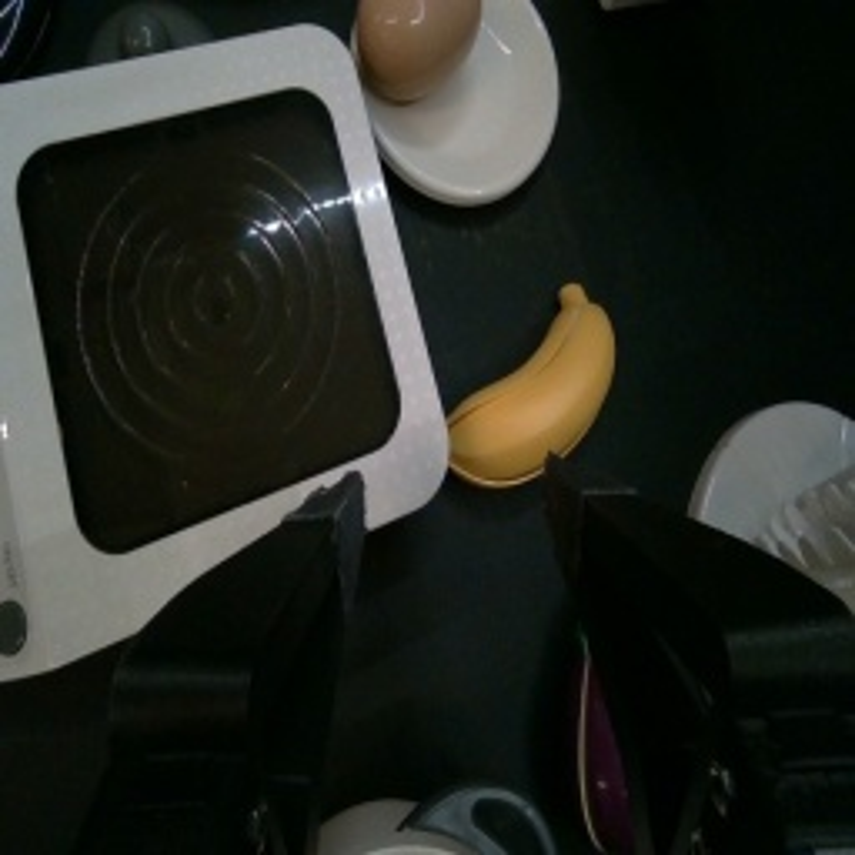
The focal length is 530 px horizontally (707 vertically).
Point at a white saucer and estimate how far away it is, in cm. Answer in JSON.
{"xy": [475, 138], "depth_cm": 24.1}
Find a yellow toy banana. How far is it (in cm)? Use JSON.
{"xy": [502, 435], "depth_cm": 21.4}
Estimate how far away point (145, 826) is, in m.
0.064
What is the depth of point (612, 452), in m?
0.240
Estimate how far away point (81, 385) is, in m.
0.176
